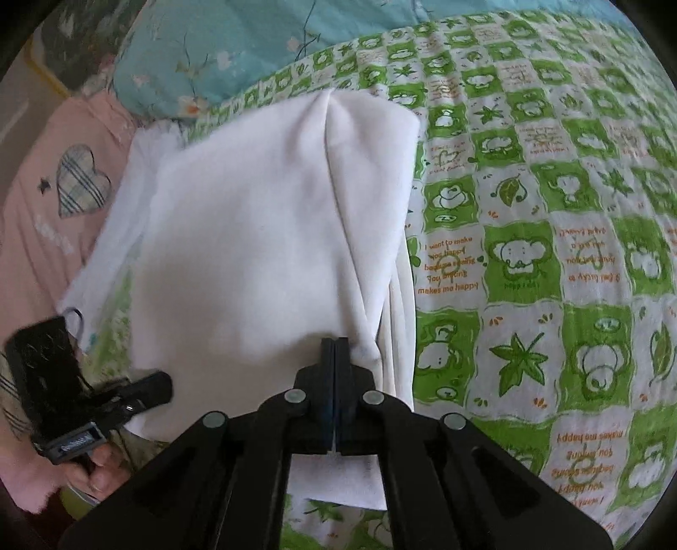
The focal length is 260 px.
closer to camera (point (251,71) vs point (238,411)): point (238,411)
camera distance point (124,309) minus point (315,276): 213 millimeters
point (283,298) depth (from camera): 134 millimeters
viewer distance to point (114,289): 405 millimeters
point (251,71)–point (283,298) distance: 488 millimeters
